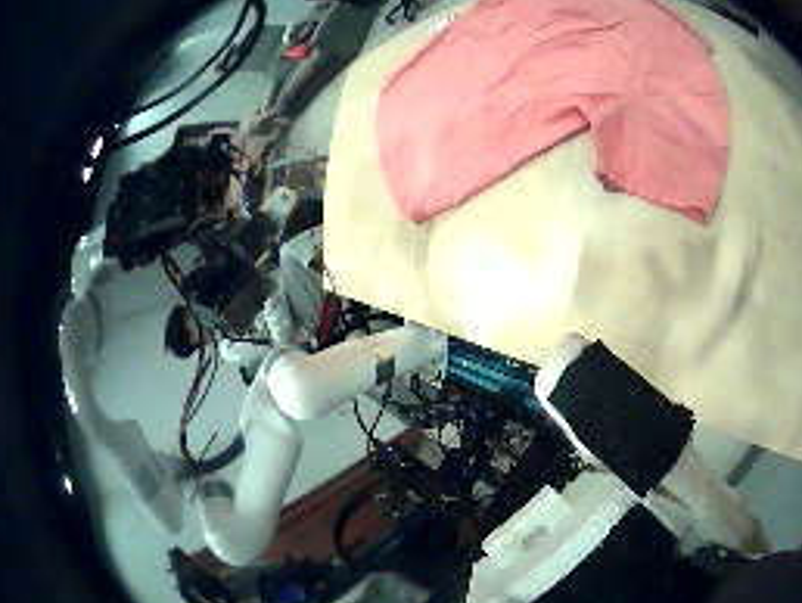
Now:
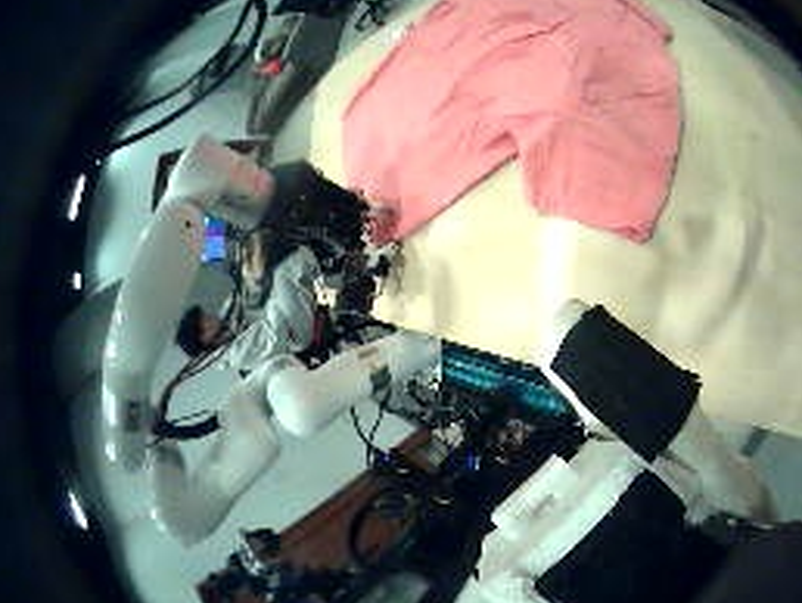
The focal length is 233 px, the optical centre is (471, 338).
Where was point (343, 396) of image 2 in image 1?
[346, 384]
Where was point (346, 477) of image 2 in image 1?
[339, 464]
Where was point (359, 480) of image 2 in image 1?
[350, 470]
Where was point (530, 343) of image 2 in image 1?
[542, 344]
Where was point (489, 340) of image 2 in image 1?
[498, 340]
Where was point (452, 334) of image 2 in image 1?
[461, 332]
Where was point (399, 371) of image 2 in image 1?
[403, 365]
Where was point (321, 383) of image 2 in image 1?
[325, 369]
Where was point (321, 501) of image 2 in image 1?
[310, 489]
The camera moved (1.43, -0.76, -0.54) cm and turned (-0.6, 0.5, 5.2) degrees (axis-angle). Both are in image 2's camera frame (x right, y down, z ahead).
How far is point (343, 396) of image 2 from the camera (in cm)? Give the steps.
Same point in image 1: (346, 384)
Lens distortion: too large to triangulate
Estimated depth ≈ 34.2 cm
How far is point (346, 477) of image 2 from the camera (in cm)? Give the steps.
Same point in image 1: (339, 464)
Lens distortion: too large to triangulate
Estimated depth ≈ 134.8 cm
